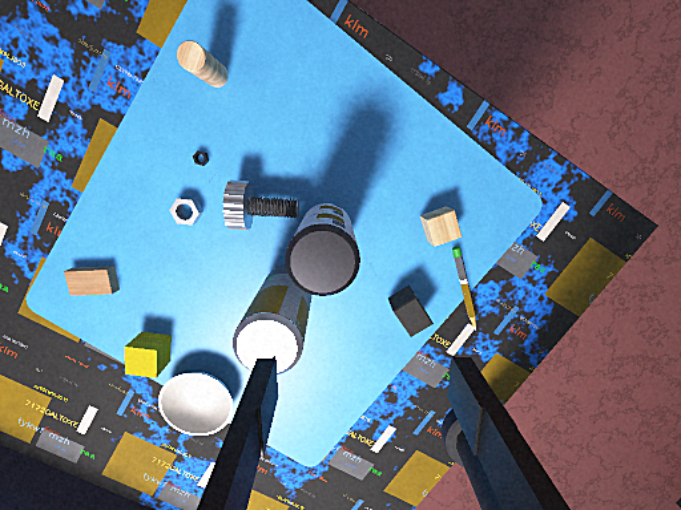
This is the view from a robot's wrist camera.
Checking: how far is the nut at (x=178, y=211) from my camera right now? Answer: The range from the camera to the nut at (x=178, y=211) is 357 mm.
Is the bolt at (x=248, y=206) in front of the can at (x=274, y=323), as seen from the camera? Answer: No.
If you stretched a string from the pencil at (x=464, y=284) straight to the surface at (x=36, y=496), how long would it be? Answer: The surface at (x=36, y=496) lies at a distance from the pencil at (x=464, y=284) of about 625 mm.
Say the depth of the pencil at (x=464, y=284). Answer: As far as I can tell, the pencil at (x=464, y=284) is 381 mm from the camera.
How far does the block at (x=410, y=311) lie from the point of view of this shot? Answer: From where the picture was taken, the block at (x=410, y=311) is about 356 mm away.
